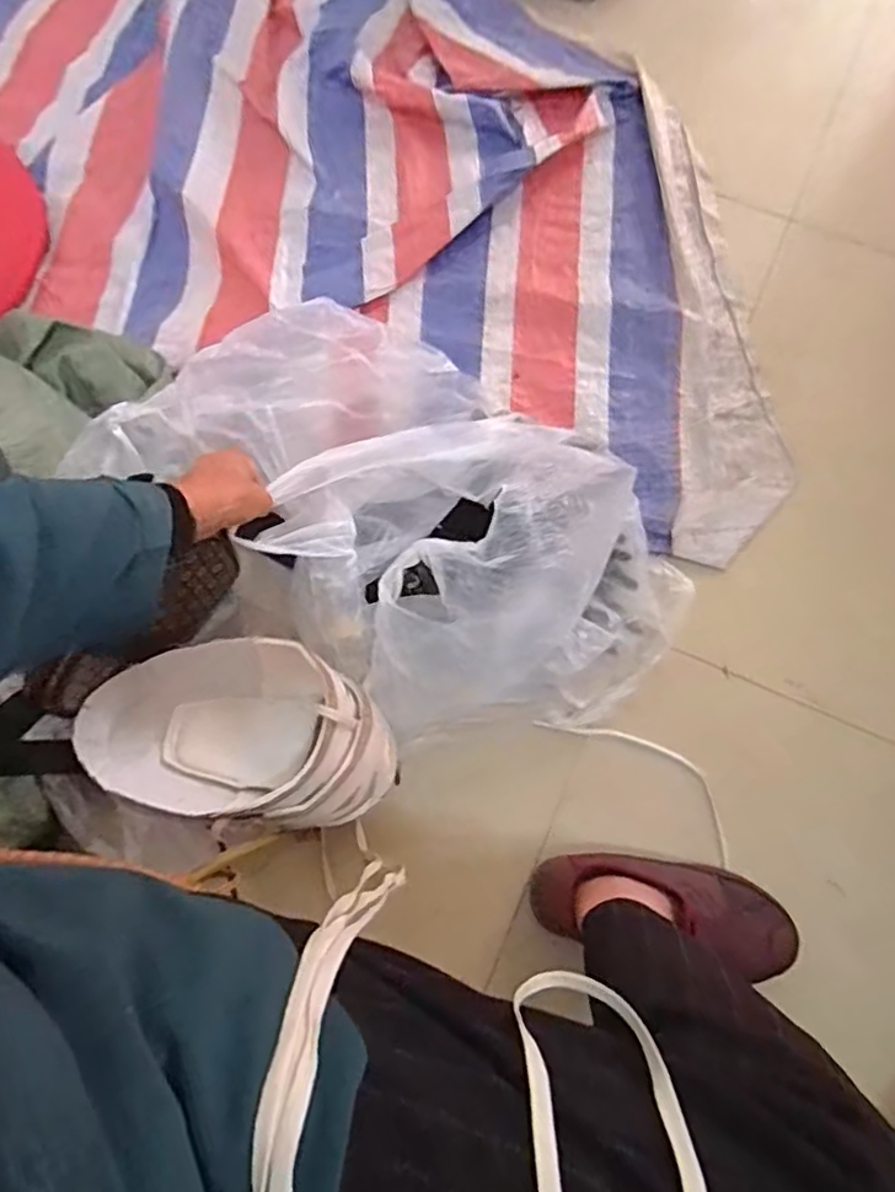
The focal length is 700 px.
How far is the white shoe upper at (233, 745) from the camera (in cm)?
63.9
